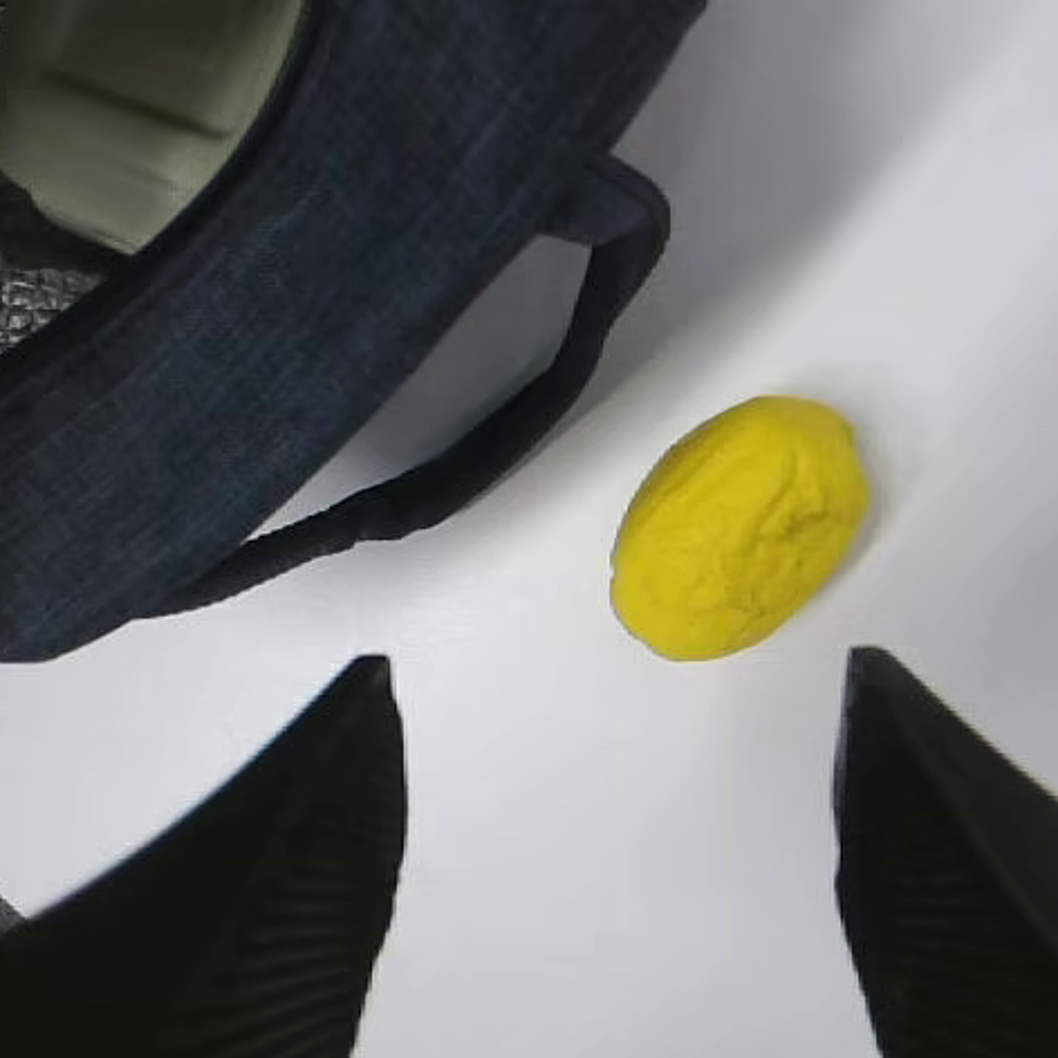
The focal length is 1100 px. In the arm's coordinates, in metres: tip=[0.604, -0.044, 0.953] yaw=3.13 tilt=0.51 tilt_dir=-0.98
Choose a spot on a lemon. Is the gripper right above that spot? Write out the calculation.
Lemon: at (743, 530)
Going straight down, the gripper lands at: (770, 607)
Error right in the picture: about -0.004 m
Error up in the picture: about 0.017 m
Picture right, in the arm's axes = (cos(yaw), sin(yaw)) = (cos(3.13), sin(3.13)) = (-1.000, 0.012)
Picture up, in the arm's axes = (-sin(yaw), cos(yaw)) = (-0.012, -1.000)
Move = error right * picture right + error up * picture up = -0.004 * (-1.000, 0.012) + 0.017 * (-0.012, -1.000) = (0.004, -0.017) m
New position = tip + move = (0.604, -0.044) + (0.004, -0.017) = (0.608, -0.061) m
Length of the move = sqrt(0.004^2 + (-0.017)^2) = 0.017 m
Lined up (within 0.02 m)? 0.017 < 0.02, so yes
